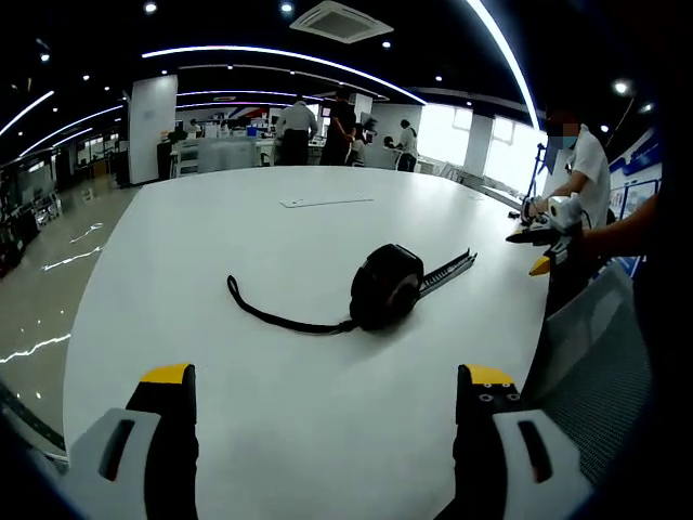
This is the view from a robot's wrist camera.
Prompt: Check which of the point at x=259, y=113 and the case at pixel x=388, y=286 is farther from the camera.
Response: The point at x=259, y=113

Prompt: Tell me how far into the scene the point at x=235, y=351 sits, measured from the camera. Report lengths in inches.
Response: ~7.6 in

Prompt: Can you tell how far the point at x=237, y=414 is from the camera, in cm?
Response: ~14.1 cm

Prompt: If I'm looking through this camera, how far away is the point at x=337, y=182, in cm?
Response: ~86.6 cm

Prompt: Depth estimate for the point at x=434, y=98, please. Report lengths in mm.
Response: ~4758 mm

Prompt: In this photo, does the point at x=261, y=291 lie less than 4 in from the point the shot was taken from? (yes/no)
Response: No

